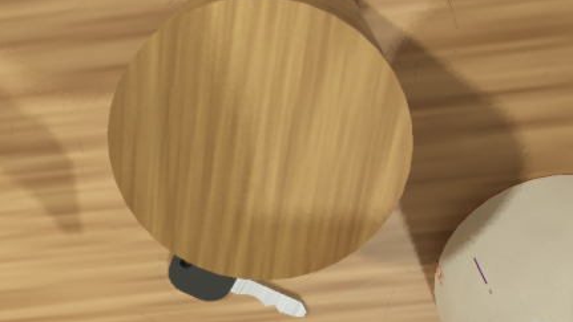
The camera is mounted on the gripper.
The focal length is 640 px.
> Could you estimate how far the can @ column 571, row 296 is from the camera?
That's 14.4 cm.
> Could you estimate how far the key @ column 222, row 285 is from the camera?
That's 21.0 cm.
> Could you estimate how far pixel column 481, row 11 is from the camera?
That's 17.8 cm.
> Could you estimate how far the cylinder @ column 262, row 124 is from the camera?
That's 11.3 cm.
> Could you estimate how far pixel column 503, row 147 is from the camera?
That's 19.3 cm.
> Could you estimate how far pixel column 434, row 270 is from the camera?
That's 21.0 cm.
